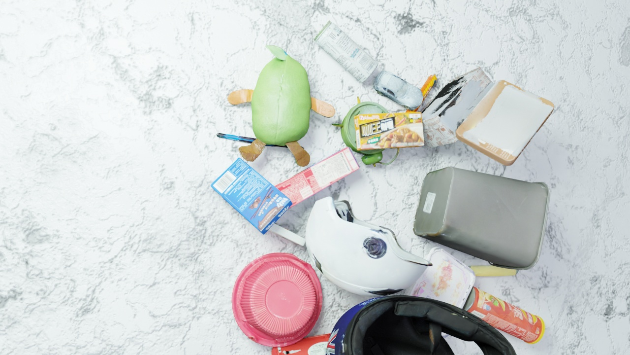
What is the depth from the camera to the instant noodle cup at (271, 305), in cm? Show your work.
Edge pixels: (277, 253), (277, 347)
Real size across the line of sight ≈ 19.1 cm
Apparent size = 347 - 253 = 94 px
Focal length ≈ 450 px
Depth = focal length * real size / apparent size = 450 * 19.1 / 94 = 91.4 cm
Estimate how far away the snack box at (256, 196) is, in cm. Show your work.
Edge pixels: (225, 170), (278, 218)
Real size across the line of sight ≈ 14.3 cm
Apparent size = sqrt((278 - 225)^2 + (218 - 170)^2) = 72 px
Depth = focal length * real size / apparent size = 450 * 14.3 / 72 = 89.4 cm
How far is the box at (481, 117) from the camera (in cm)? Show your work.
Edge pixels: (434, 97), (529, 142)
Real size across the line of sight ≈ 23.1 cm
Apparent size = sqrt((529 - 434)^2 + (142 - 97)^2) = 105 px
Depth = focal length * real size / apparent size = 450 * 23.1 / 105 = 99.0 cm
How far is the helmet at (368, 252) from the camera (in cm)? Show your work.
Edge pixels: (309, 214), (414, 283)
Real size across the line of sight ≈ 25.1 cm
Apparent size = sqrt((414 - 309)^2 + (283 - 214)^2) = 126 px
Depth = focal length * real size / apparent size = 450 * 25.1 / 126 = 89.6 cm
